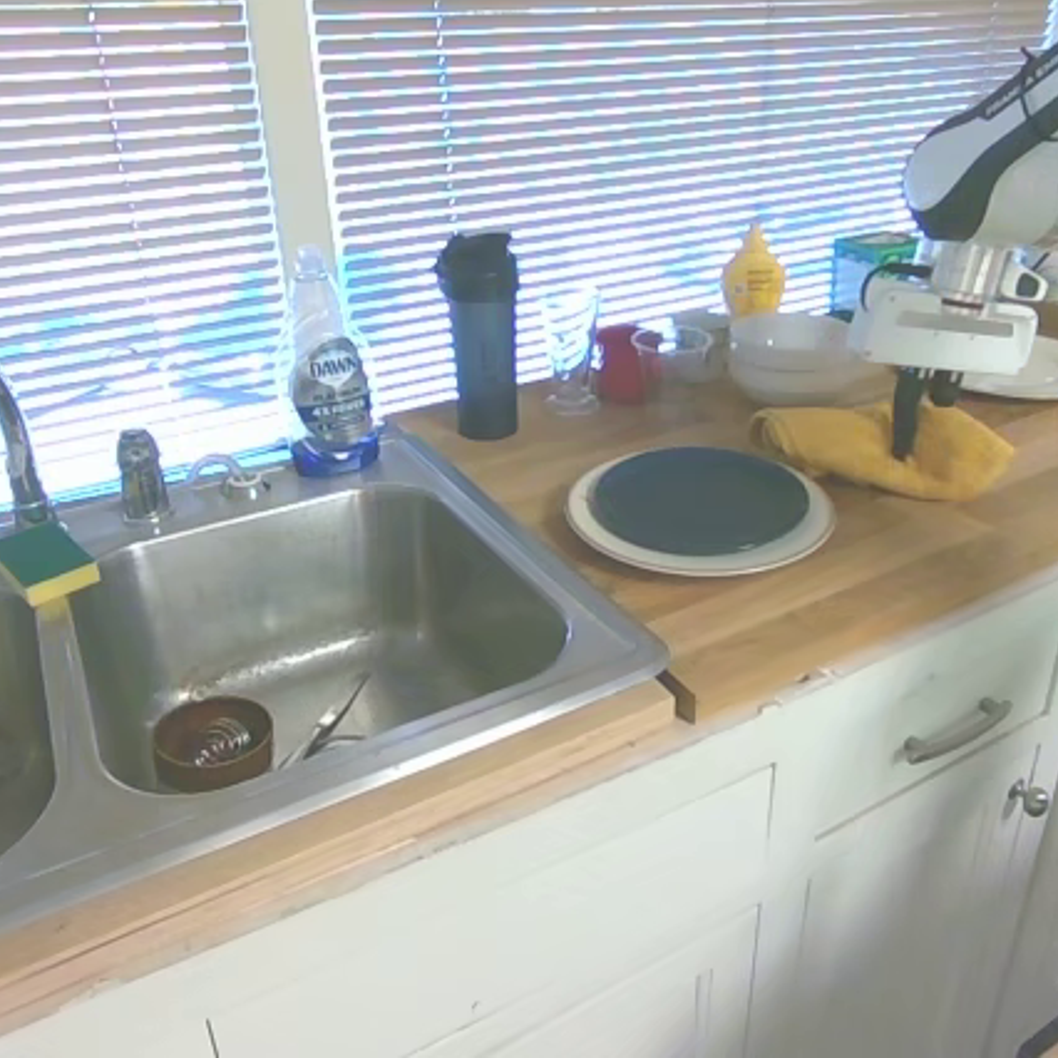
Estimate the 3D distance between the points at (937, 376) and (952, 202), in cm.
24.7
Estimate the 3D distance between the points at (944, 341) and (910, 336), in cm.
4.1
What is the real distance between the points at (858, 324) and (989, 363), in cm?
15.2
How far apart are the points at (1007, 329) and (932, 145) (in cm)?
25.4
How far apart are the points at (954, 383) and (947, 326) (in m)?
0.065
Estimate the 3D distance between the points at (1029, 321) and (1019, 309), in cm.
2.5
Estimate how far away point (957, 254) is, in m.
0.925
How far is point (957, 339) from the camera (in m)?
0.971
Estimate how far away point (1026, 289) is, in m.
0.956
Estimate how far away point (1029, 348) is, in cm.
99.4
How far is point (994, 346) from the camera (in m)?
0.985
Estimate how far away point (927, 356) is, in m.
0.968
